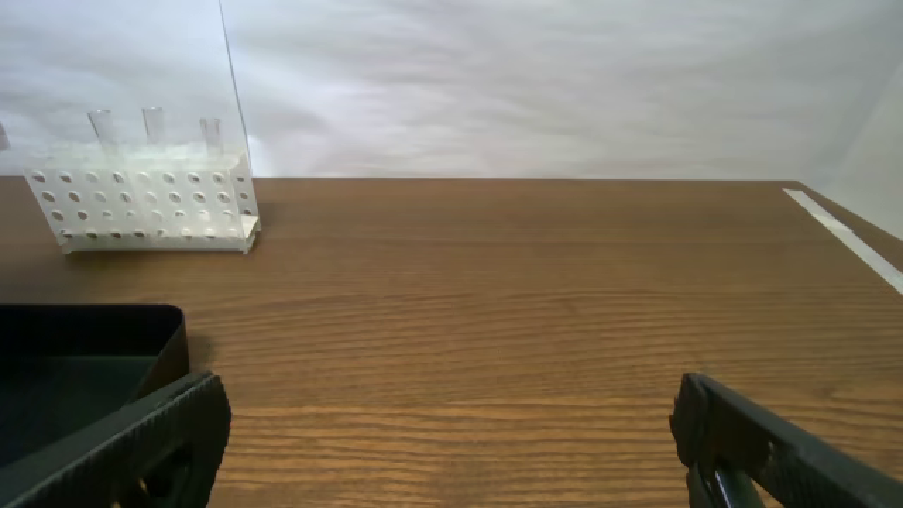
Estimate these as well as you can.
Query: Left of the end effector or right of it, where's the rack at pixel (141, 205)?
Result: Left.
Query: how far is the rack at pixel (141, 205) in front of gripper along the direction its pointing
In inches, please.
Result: Approximately 11.8 inches.
